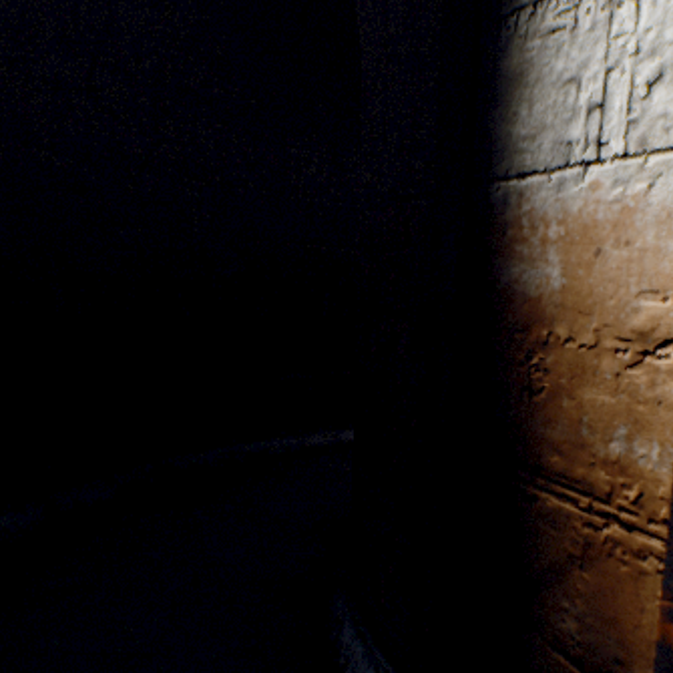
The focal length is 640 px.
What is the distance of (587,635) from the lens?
118 cm

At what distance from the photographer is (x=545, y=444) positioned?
1.29 meters

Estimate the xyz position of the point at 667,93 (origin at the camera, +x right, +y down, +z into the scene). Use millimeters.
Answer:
(560, -404, 1025)

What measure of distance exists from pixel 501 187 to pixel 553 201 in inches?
7.0

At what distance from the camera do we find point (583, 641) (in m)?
1.19

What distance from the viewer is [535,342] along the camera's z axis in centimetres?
132

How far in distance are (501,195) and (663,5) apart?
49cm

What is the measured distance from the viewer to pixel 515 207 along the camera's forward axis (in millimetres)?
1383

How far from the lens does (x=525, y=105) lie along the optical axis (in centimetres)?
135

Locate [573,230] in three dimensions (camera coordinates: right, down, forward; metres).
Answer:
(0.47, -0.21, 1.22)

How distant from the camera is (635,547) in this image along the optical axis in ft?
3.52

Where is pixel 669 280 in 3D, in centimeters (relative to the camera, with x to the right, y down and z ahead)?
(57, -9, 102)

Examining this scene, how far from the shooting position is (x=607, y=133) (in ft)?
3.75

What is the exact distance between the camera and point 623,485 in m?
1.10
